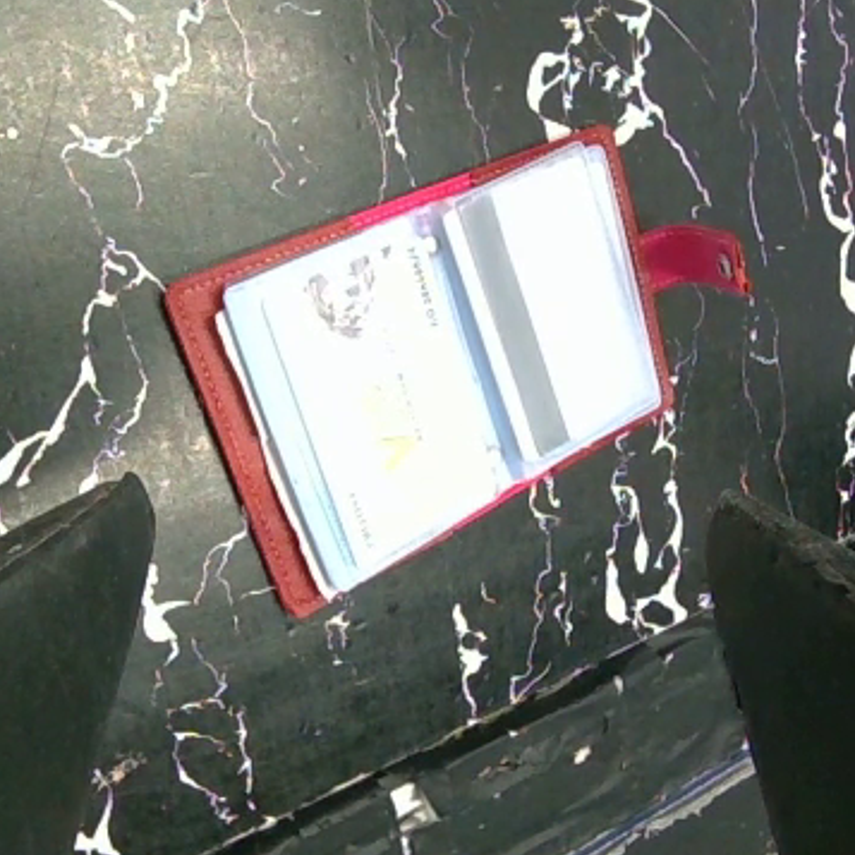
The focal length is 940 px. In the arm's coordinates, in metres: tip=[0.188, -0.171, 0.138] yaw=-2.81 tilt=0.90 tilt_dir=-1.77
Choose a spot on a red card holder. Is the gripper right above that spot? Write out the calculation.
Red card holder: pixel (674, 257)
Going straight down, the gripper lands at: (184, 403)
Gap right in the picture: about 0.170 m
Gap up in the picture: about 0.040 m
Picture right, in the arm's axes = (cos(yaw), sin(yaw)) = (cos(-2.81), sin(-2.81)) = (-0.946, -0.326)
Picture up, in the arm's axes = (-sin(yaw), cos(yaw)) = (0.326, -0.946)
Move = gap right * picture right + gap up * picture up = 0.170 * (-0.946, -0.326) + 0.040 * (0.326, -0.946) = (-0.148, -0.093) m
Goal = tip + move = (0.188, -0.171) + (-0.148, -0.093) = (0.040, -0.264) m
Length of the move = sqrt((-0.148)^2 + (-0.093)^2) = 0.175 m
Lined up (within 0.02 m)? 0.175 >= 0.02, so no
